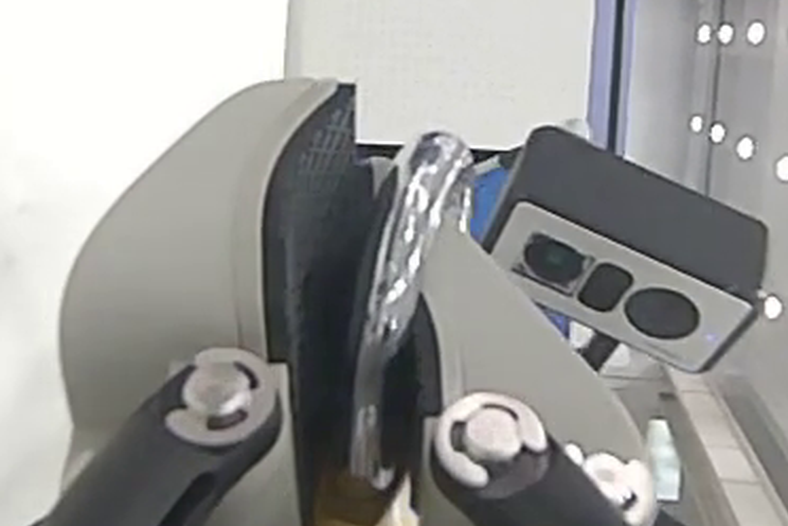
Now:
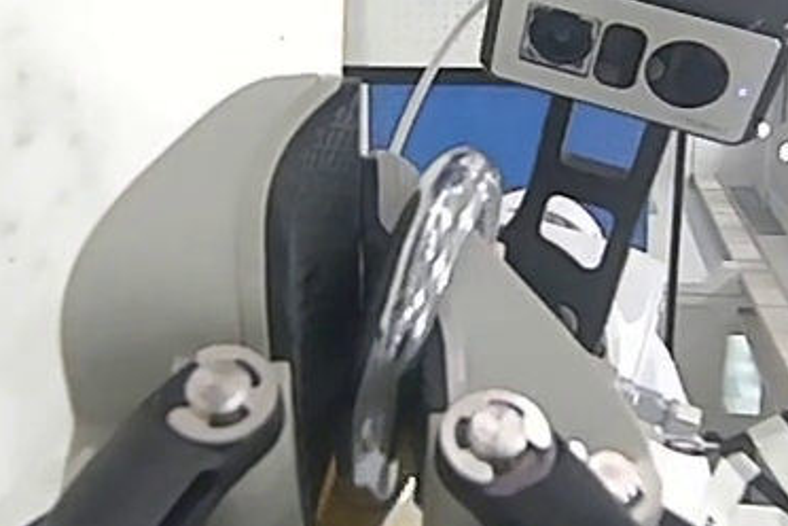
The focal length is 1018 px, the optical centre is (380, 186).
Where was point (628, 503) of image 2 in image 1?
on the gripper
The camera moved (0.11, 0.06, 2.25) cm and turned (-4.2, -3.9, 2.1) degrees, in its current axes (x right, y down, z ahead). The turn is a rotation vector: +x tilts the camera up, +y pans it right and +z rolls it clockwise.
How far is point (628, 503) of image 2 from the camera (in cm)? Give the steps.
Match in image 1: it moves with the camera, so can't triangulate
Depth ≈ 8.8 cm
